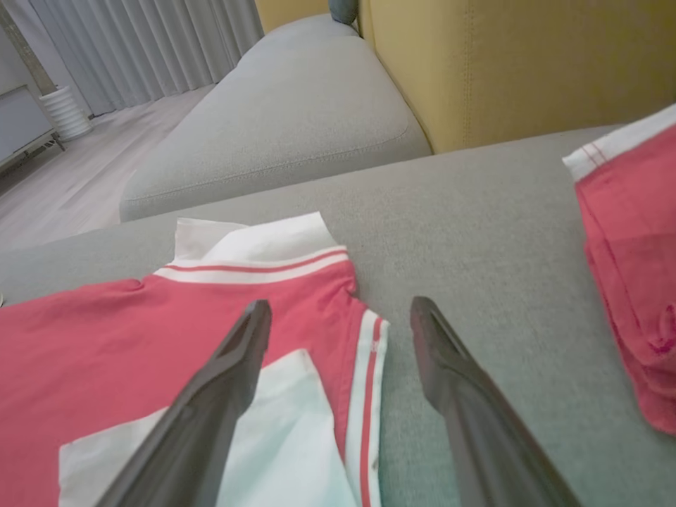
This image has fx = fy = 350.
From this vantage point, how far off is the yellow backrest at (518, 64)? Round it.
The yellow backrest at (518, 64) appears at a camera distance of 43 cm.
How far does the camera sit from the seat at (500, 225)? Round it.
The range from the camera to the seat at (500, 225) is 25 cm.
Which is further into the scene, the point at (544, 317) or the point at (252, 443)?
Between the point at (544, 317) and the point at (252, 443), the greater distance from the camera belongs to the point at (544, 317).
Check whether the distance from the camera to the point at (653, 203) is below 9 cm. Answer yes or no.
no
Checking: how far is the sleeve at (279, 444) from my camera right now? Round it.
The sleeve at (279, 444) has a depth from the camera of 15 cm.
